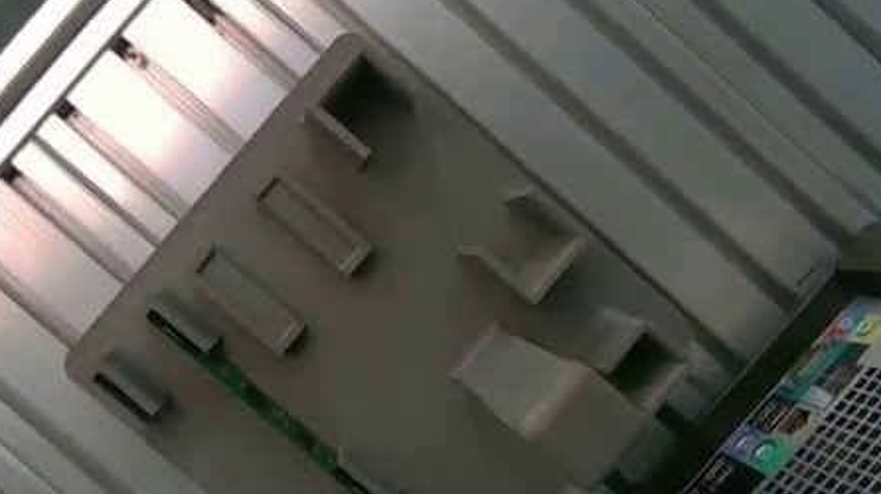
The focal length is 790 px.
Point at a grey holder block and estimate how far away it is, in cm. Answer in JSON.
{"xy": [554, 400], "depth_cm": 22.8}
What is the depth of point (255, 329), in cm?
35.1
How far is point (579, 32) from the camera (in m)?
0.368
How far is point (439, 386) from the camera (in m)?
0.364
